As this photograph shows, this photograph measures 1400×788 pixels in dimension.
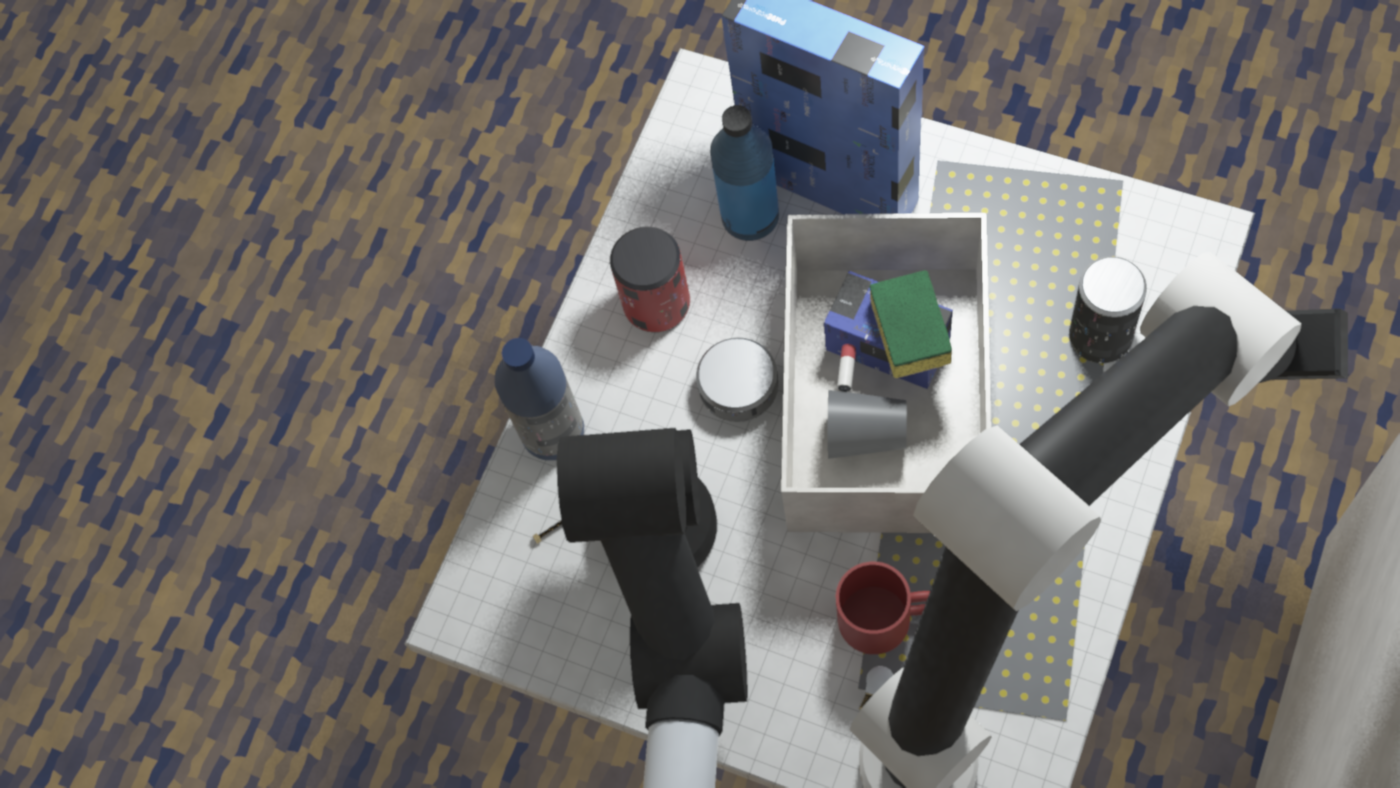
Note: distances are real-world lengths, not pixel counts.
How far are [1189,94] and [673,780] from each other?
5.959 ft

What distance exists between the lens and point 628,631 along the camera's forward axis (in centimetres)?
183.7

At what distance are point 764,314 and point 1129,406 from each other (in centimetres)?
69.1

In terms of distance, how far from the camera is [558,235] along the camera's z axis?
3.001 meters

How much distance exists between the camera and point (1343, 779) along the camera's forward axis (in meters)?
1.884

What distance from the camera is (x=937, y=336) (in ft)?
5.951

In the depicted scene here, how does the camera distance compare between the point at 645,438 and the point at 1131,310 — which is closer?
the point at 645,438

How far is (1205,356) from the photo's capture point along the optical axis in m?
1.398

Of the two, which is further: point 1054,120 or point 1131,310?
point 1054,120

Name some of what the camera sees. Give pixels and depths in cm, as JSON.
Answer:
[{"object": "bottle", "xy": [744, 176], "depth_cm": 186.8}]

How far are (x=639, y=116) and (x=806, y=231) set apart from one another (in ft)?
4.075

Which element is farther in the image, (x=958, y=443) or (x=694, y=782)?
(x=958, y=443)

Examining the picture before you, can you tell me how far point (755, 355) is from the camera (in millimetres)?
1904

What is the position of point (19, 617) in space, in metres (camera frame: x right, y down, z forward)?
(-1.053, 0.346, 2.827)

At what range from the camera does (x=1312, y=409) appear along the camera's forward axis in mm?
2761

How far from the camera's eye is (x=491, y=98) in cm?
311.7

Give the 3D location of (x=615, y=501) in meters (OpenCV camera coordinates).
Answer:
(-0.071, 0.090, 1.533)

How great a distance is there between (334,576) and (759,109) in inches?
49.22
